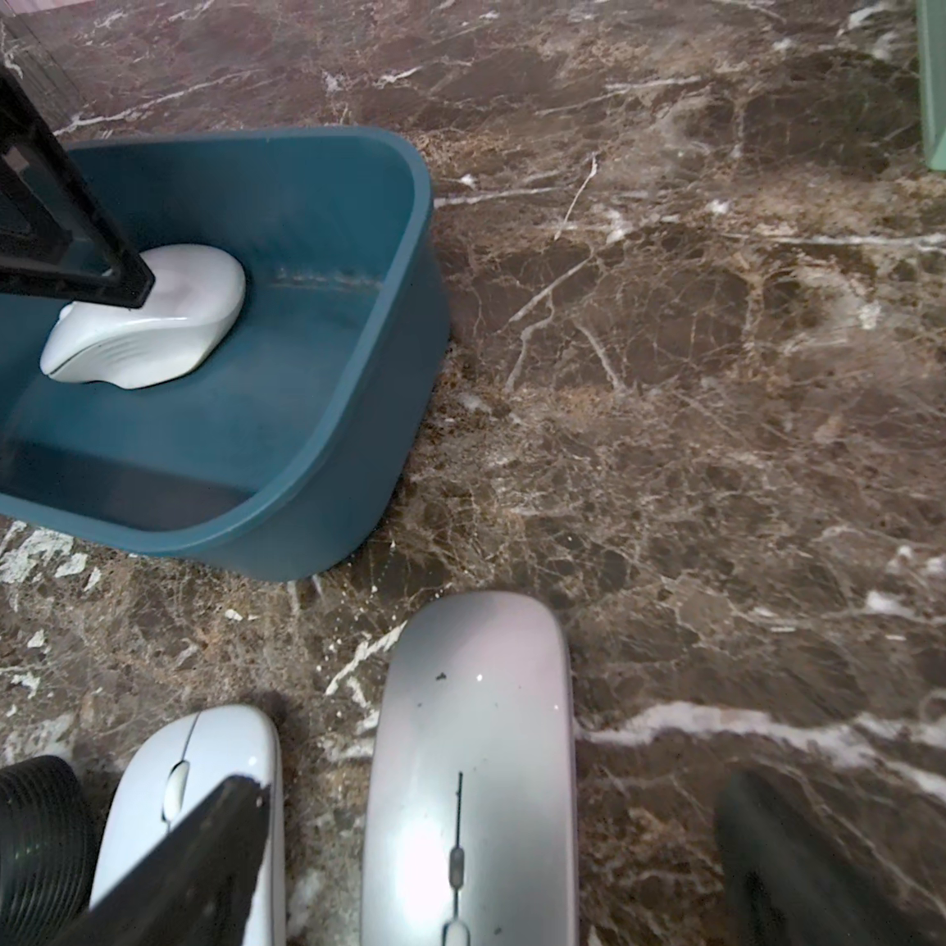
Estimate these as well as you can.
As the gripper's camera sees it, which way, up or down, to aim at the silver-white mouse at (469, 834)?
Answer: down
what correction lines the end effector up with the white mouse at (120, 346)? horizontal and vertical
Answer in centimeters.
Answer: 17.3 to the left and 3.0 up
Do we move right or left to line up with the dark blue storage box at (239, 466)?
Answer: left
